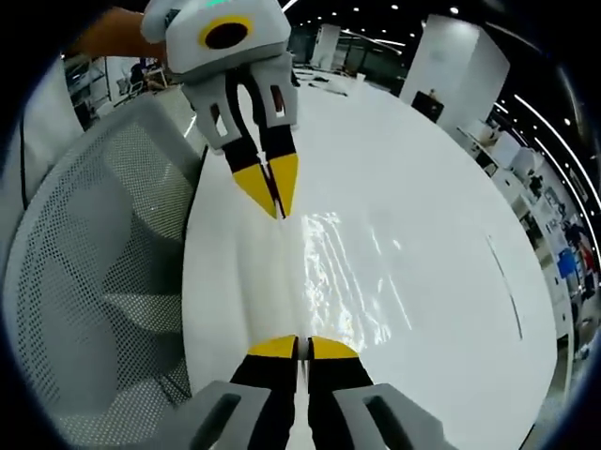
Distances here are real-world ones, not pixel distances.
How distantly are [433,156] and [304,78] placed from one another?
80.1 centimetres

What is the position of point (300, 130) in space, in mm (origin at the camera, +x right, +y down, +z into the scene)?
(-1, -234, 385)

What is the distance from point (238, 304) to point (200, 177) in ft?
0.65

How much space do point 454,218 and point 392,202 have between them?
17.1cm

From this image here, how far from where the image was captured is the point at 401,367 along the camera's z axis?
158 mm

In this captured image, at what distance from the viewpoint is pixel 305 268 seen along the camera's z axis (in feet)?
0.68

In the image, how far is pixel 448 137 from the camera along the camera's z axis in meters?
0.79

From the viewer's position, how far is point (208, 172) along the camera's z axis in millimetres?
266

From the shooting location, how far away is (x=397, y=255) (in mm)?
239

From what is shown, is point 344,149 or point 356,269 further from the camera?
point 344,149

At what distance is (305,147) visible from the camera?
0.34m

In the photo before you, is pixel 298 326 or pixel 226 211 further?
pixel 226 211

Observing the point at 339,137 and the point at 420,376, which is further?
the point at 339,137

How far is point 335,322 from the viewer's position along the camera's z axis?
17.9 cm

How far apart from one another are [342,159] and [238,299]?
0.974ft

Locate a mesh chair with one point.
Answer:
(94, 281)

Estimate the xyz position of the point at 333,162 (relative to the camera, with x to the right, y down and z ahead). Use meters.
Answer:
(0.057, -0.134, 0.330)

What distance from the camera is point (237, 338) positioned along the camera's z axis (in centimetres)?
15.5
